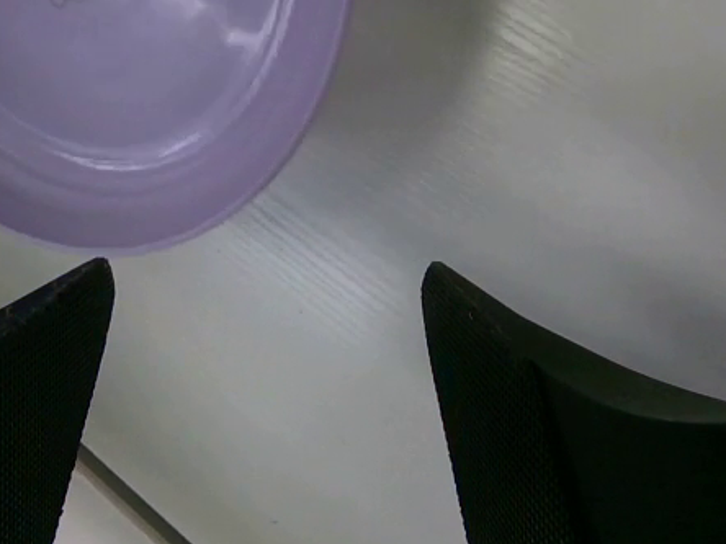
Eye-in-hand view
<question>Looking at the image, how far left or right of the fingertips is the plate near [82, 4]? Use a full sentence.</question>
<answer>The left/right displacement of the plate near [82, 4] relative to the tool tip is 2.5 inches to the left.</answer>
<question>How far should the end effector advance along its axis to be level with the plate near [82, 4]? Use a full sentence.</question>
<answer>The approach-axis offset between the TCP and the plate near [82, 4] is 4.1 inches.</answer>
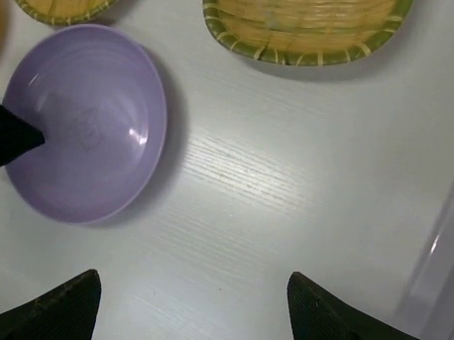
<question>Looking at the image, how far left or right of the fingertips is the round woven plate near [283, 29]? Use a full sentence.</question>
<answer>The left/right displacement of the round woven plate near [283, 29] relative to the tool tip is 2.7 inches to the right.</answer>
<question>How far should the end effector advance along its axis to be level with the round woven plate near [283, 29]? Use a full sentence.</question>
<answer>The approach-axis offset between the TCP and the round woven plate near [283, 29] is 10.4 inches.</answer>
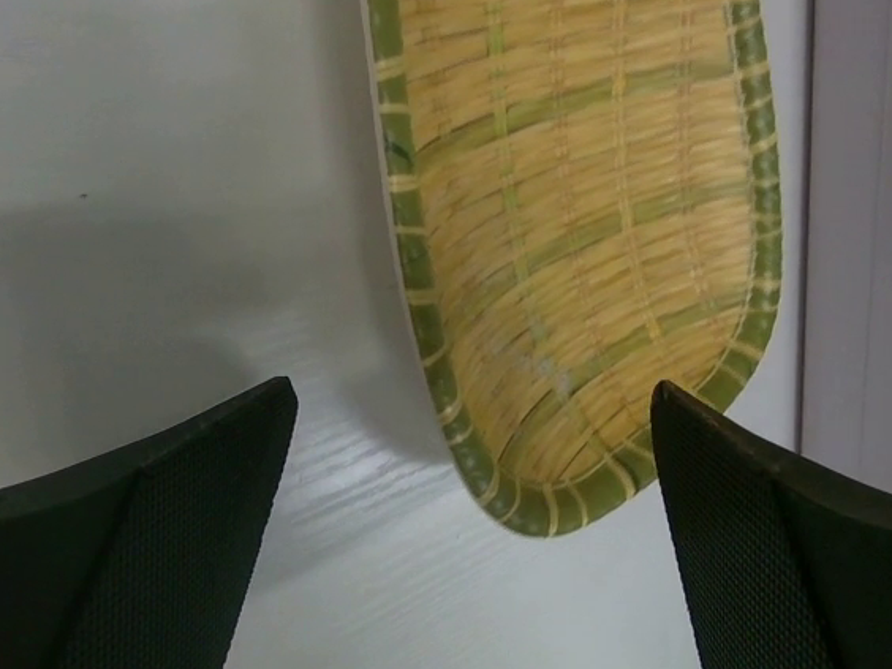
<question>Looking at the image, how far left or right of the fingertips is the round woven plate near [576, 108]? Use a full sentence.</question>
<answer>The left/right displacement of the round woven plate relative to the tool tip is 1.2 inches to the right.</answer>
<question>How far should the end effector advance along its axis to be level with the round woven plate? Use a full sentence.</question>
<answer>The approach-axis offset between the TCP and the round woven plate is 3.7 inches.</answer>
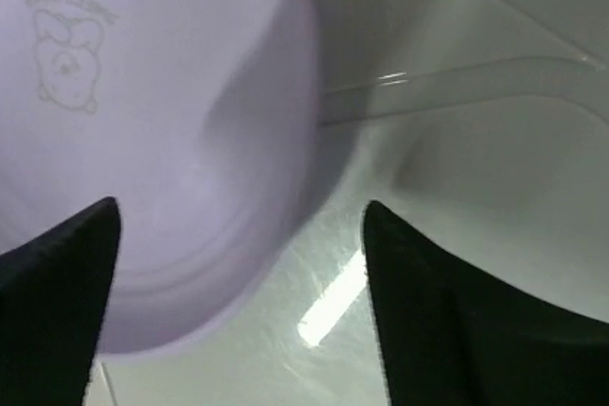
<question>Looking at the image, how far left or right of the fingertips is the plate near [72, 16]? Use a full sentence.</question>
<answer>The left/right displacement of the plate relative to the tool tip is 2.4 inches to the left.</answer>
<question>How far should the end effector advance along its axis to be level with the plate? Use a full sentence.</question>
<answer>The approach-axis offset between the TCP and the plate is 3.0 inches.</answer>
